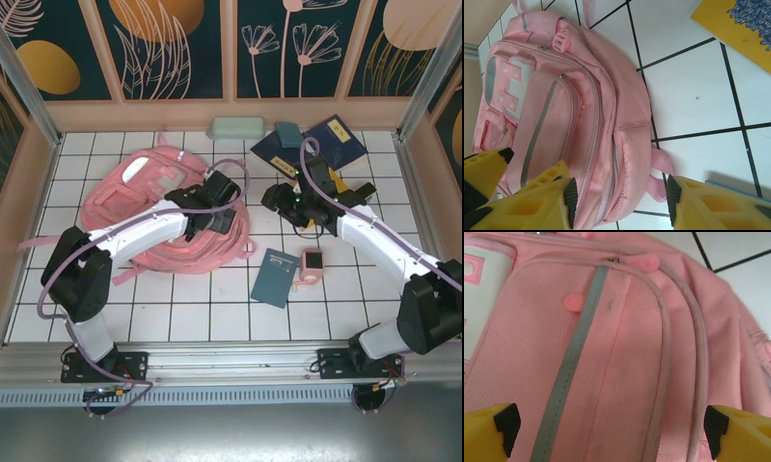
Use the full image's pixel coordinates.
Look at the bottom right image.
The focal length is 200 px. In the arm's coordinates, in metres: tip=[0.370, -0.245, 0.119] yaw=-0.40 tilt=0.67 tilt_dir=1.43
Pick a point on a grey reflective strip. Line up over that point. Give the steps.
Grey reflective strip: at (569, 371)
Where the gripper would land: (623, 404)
Offset right in the picture: about -0.035 m
Offset up in the picture: about 0.021 m
Picture right, in the arm's axes = (cos(yaw), sin(yaw)) = (cos(-0.40), sin(-0.40)) = (0.921, -0.389)
Picture up, in the arm's axes = (-sin(yaw), cos(yaw)) = (0.389, 0.921)
Move = offset right * picture right + offset up * picture up = -0.035 * (0.921, -0.389) + 0.021 * (0.389, 0.921) = (-0.024, 0.033) m
New position = tip + move = (0.370, -0.245) + (-0.024, 0.033) = (0.346, -0.212) m
Length of the move = sqrt((-0.024)^2 + 0.033^2) = 0.041 m
Lined up before the move (within 0.02 m)? 0.041 >= 0.02, so no
